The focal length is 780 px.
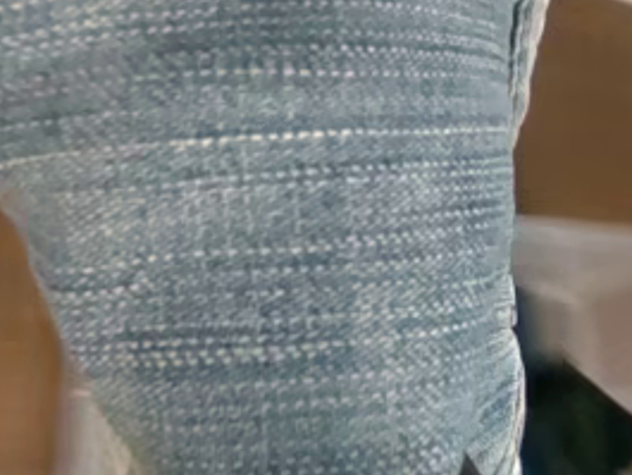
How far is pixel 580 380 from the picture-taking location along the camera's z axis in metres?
0.469

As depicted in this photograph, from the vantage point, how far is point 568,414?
456 mm

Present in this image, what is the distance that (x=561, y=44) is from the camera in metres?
0.628

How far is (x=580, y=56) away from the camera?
0.635m

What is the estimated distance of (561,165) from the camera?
23.63 inches

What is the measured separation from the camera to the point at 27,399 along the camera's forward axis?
1.364ft

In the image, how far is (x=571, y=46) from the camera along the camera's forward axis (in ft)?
2.076

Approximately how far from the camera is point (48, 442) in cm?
41.6

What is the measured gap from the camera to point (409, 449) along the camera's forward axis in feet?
0.236
